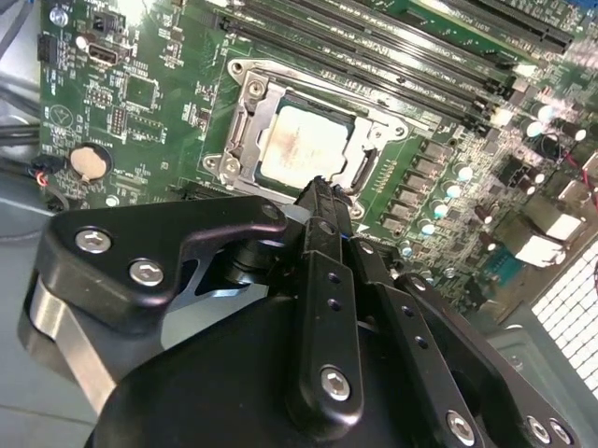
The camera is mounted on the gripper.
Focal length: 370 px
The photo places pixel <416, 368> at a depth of 3 inches.
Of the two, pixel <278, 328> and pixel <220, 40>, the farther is pixel <220, 40>.
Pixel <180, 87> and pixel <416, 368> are 7 inches apart.
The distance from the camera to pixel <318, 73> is 7 inches.
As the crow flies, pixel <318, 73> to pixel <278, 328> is 6 inches.
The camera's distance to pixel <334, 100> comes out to 8 inches.
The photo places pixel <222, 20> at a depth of 7 inches.
